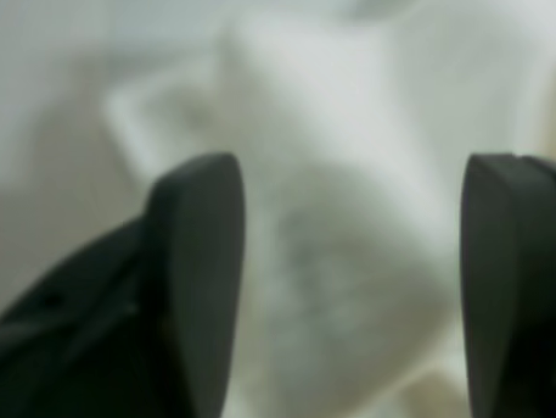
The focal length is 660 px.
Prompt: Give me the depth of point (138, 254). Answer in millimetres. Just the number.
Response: 95

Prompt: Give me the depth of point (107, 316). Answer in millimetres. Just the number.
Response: 83

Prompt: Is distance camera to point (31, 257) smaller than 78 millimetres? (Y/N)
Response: N.

